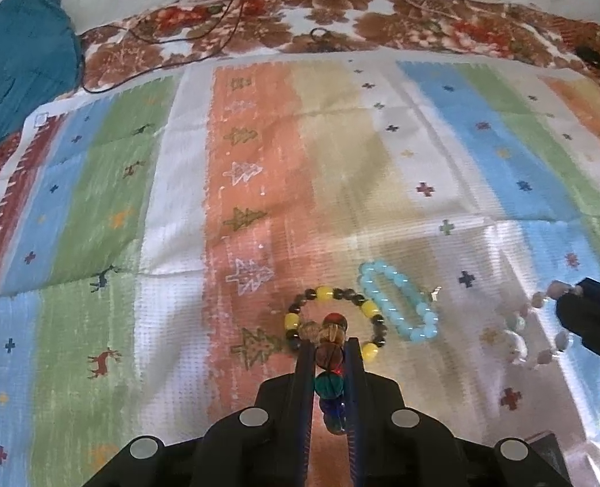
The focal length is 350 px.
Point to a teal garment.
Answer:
(6, 76)

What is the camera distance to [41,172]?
426 millimetres

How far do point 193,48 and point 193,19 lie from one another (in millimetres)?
150

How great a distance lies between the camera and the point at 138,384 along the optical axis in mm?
245

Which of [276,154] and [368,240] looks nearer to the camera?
[368,240]

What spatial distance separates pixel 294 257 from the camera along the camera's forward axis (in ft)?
1.043

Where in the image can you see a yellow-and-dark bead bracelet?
[325,294]

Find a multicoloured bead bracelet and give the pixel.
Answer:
[331, 375]

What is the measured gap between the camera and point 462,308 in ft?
0.911

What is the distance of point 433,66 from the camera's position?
55.7 centimetres

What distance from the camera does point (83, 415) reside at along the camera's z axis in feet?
0.746

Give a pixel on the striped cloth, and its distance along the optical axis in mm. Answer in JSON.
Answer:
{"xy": [149, 231], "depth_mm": 338}

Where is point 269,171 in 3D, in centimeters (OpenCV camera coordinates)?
(-3.4, -8.0, 38.6)

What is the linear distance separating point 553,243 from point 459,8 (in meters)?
0.690

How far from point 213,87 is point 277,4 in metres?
0.366

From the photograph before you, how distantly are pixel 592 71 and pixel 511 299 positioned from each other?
82.8 centimetres

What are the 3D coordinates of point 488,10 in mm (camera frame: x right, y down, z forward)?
(465, -614, 670)

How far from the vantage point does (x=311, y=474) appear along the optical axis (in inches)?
8.13

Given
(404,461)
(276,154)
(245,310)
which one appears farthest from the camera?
(276,154)

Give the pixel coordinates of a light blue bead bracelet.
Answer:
[397, 300]

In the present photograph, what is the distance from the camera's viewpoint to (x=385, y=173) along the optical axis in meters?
0.374
